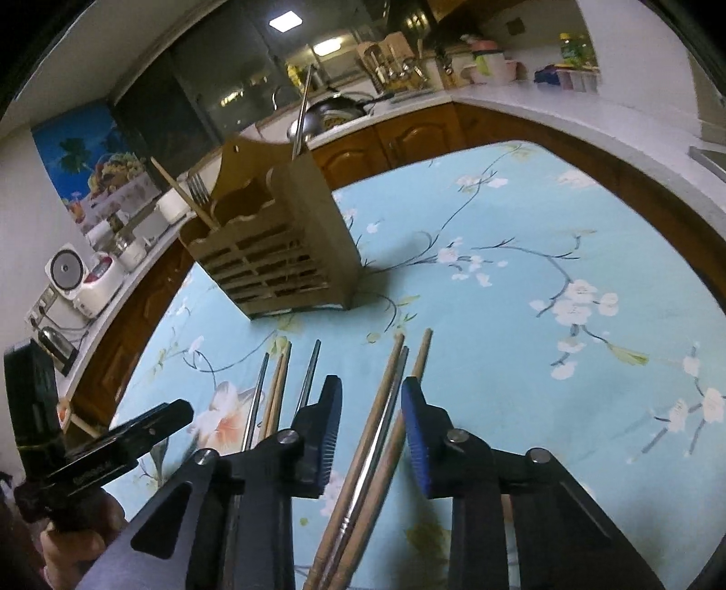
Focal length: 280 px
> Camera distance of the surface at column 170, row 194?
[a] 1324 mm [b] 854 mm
a
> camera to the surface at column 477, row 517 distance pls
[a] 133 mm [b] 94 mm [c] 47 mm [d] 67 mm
c
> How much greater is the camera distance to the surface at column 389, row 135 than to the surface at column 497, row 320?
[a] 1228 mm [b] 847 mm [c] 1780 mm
b
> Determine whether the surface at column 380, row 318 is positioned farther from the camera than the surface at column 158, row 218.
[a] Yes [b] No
b
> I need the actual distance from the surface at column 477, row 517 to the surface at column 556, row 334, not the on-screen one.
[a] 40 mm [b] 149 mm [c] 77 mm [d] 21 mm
b
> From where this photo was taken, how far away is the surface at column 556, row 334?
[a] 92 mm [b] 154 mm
b
